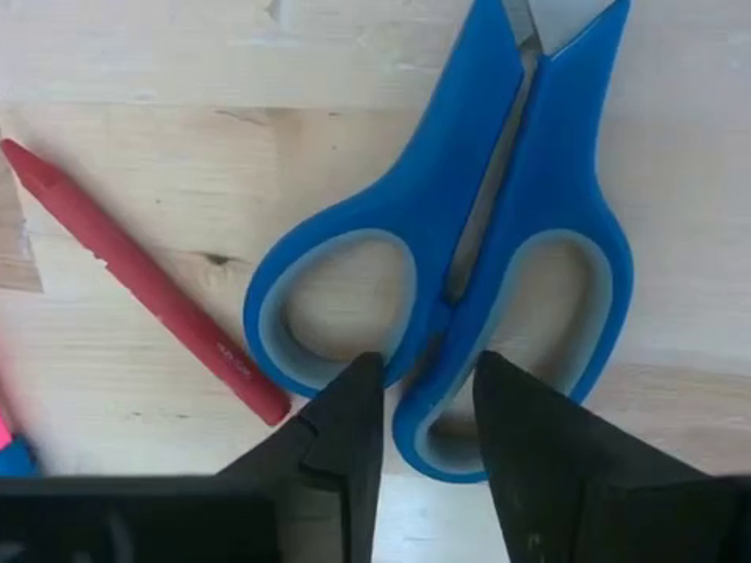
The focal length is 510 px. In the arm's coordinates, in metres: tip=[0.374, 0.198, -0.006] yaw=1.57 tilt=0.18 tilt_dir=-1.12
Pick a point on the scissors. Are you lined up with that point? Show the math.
Scissors: at (424, 207)
Where the gripper would land: (427, 371)
Error right in the image ≈ -0.002 m
Error up in the image ≈ 0.036 m
Image right, in the arm's axes = (cos(yaw), sin(yaw)) = (cos(1.57), sin(1.57)) = (0.001, 1.000)
Image up, in the arm's axes = (-sin(yaw), cos(yaw)) = (-1.000, 0.001)
Move = error right * image right + error up * image up = -0.002 * (0.001, 1.000) + 0.036 * (-1.000, 0.001) = (-0.036, -0.002) m
Target = tip + move = (0.374, 0.198) + (-0.036, -0.002) = (0.338, 0.196) m
Distance to move = sqrt((-0.036)^2 + (-0.002)^2) = 0.036 m
Lined up (within 0.02 m)? 0.036 >= 0.02, so no
